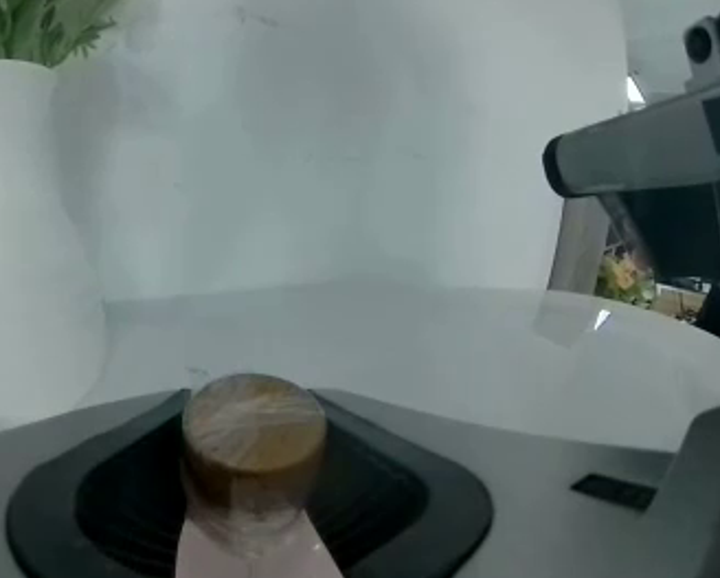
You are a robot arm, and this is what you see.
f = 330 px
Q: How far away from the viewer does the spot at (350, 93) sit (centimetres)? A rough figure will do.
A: approximately 38cm
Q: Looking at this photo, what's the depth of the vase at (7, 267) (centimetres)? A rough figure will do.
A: approximately 10cm
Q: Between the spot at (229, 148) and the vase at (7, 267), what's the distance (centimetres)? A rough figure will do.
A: approximately 25cm
